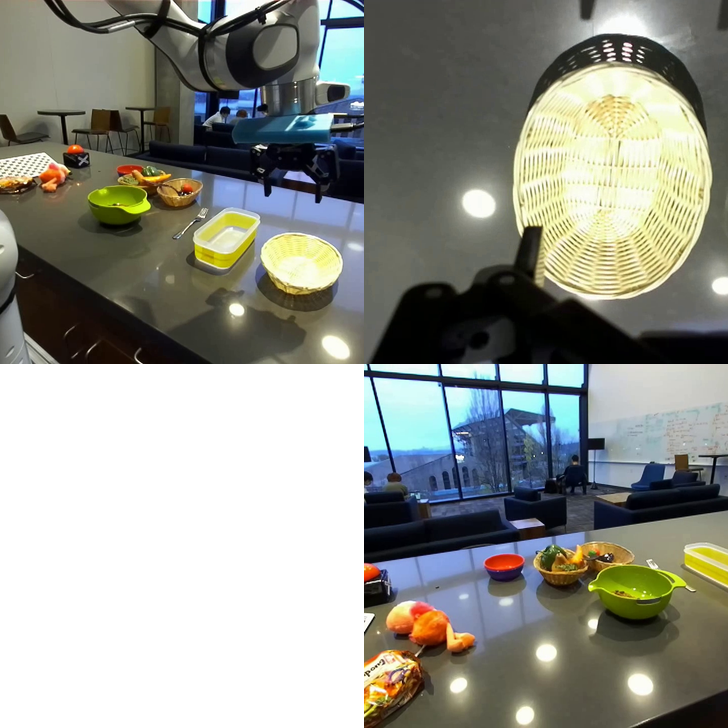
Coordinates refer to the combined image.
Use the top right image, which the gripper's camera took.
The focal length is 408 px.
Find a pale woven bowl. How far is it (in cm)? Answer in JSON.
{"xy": [608, 183], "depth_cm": 39.6}
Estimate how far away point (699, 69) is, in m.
0.334
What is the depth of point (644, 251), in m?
0.401
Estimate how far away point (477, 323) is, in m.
0.110
